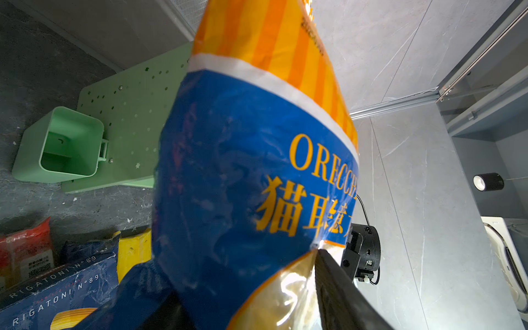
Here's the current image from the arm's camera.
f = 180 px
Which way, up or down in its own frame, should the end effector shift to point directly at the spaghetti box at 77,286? down
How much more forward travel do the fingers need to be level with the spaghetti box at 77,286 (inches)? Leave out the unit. 3.8
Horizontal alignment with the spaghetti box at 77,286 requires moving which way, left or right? left
